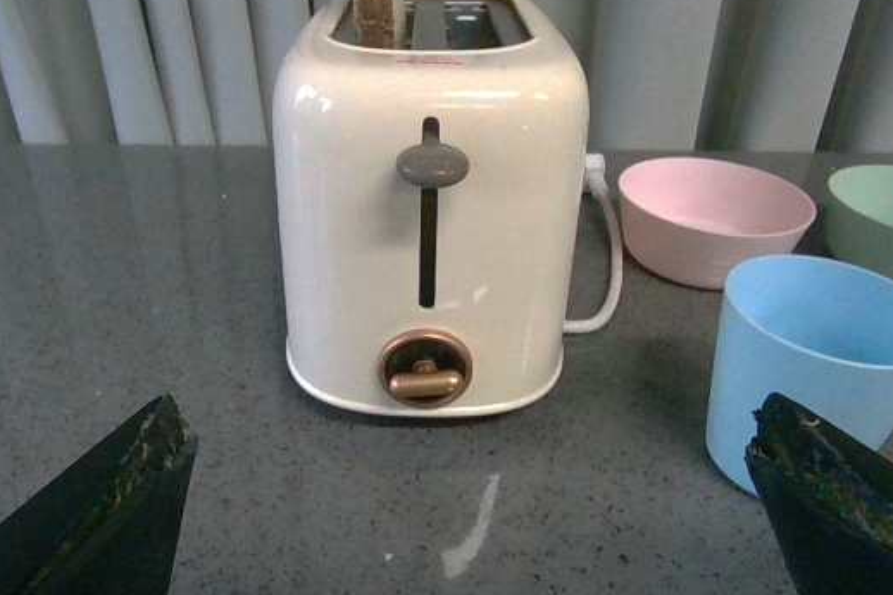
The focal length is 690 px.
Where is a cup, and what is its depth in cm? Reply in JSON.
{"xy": [823, 331], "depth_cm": 29.5}
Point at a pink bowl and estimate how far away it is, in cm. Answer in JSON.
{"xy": [747, 214], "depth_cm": 47.0}
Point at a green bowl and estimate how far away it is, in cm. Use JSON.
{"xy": [869, 240], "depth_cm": 41.6}
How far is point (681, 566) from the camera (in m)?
0.252
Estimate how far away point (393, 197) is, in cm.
25.6
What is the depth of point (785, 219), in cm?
43.6
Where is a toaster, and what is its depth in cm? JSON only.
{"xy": [428, 156], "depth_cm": 23.3}
